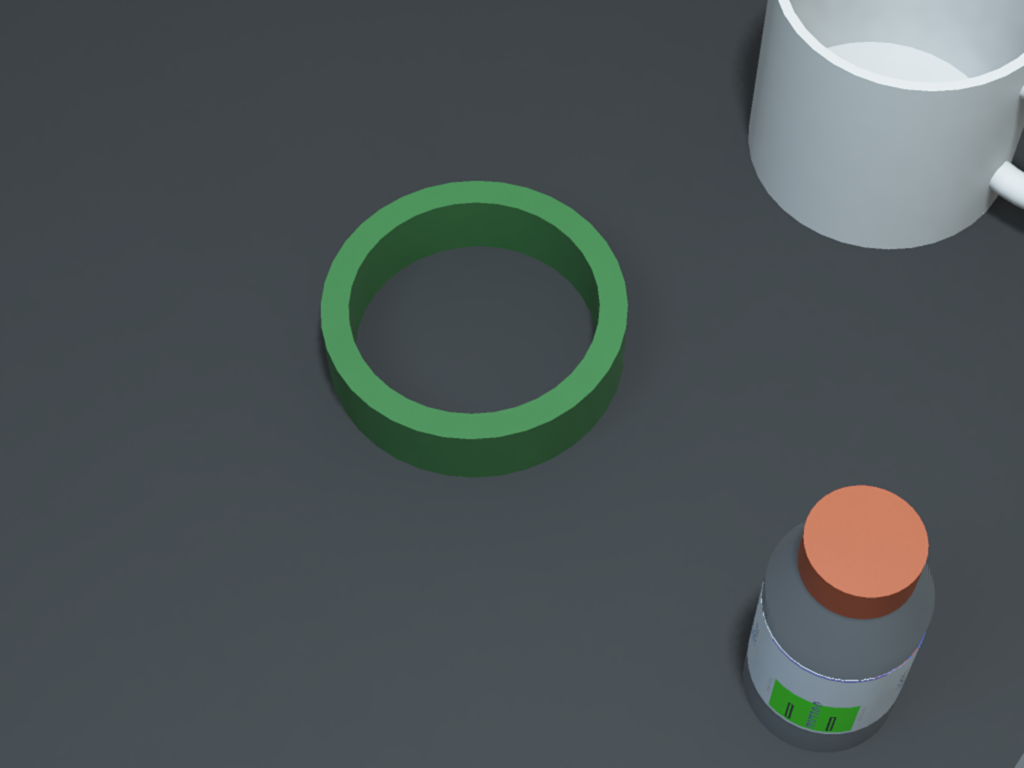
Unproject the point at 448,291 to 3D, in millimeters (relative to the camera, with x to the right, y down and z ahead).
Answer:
(-20, -29, 605)

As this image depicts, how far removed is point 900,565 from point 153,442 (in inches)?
9.38

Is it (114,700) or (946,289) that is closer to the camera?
(114,700)

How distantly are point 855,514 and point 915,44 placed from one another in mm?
241

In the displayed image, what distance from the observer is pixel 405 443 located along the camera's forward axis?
563 millimetres

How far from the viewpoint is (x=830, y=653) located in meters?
0.47

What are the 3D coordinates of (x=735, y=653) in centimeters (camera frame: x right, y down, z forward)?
(6.4, 7.7, 54.1)

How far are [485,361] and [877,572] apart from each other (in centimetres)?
17.5

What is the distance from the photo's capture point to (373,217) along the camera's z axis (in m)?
0.59

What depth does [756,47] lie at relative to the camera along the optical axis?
655 millimetres

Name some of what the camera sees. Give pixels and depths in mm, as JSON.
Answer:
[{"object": "bottle", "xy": [839, 620], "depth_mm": 465}]

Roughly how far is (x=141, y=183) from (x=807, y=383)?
228mm

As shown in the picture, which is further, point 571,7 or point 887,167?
point 571,7

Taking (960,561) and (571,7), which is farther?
(571,7)

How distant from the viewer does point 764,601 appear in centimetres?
48.6

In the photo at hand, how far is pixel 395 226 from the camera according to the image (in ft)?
1.93

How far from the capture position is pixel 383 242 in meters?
0.59

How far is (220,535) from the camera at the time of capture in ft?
1.85
